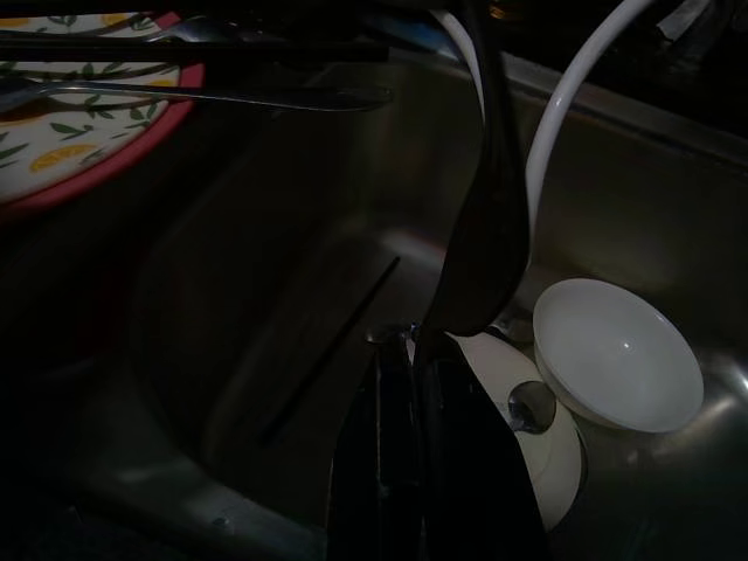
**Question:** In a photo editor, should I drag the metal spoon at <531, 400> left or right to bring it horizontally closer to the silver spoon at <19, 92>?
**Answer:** left

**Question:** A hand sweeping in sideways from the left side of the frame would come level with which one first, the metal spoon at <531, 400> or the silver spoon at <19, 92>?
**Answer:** the silver spoon

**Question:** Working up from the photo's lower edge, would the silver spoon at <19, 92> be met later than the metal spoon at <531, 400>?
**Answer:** yes

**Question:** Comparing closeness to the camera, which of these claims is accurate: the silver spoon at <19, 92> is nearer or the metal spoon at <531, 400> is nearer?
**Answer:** the silver spoon is nearer

